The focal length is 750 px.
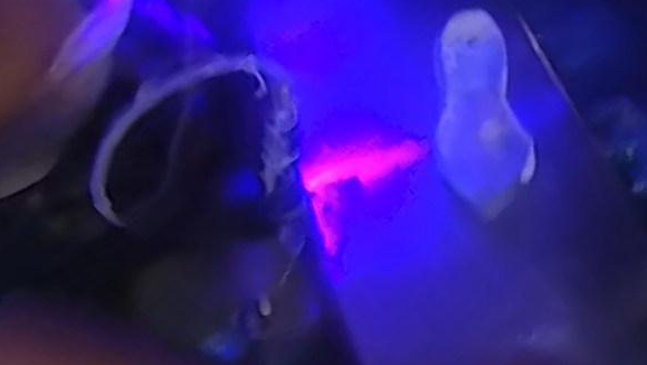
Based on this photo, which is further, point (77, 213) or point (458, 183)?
point (77, 213)

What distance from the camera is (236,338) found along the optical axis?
617 mm

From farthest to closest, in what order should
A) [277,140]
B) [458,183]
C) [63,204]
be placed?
[63,204] → [458,183] → [277,140]

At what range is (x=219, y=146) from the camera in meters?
0.791

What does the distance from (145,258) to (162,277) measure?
20 mm

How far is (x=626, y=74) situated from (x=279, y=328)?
0.400 m

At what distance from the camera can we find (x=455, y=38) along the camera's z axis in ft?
2.090

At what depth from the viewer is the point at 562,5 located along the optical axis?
740mm

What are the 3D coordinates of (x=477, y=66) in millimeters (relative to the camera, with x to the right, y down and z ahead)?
(134, -101, 640)

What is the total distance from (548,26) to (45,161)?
19.46 inches

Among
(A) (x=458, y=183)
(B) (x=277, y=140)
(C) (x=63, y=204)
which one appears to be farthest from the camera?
(C) (x=63, y=204)

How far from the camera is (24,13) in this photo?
1.924ft

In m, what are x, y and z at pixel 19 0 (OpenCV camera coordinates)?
(-0.226, -0.137, 0.584)

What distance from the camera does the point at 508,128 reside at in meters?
0.603

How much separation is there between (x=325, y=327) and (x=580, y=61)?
347 millimetres

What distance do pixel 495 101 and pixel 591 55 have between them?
0.497 ft

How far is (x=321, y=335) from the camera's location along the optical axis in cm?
61.4

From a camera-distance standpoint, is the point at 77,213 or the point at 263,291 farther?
the point at 77,213

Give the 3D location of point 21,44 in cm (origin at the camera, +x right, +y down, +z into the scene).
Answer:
(-22.5, -10.5, 58.8)

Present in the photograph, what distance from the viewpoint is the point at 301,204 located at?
0.578 meters

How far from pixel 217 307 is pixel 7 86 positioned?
0.756 feet

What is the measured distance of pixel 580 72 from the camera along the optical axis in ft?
2.254
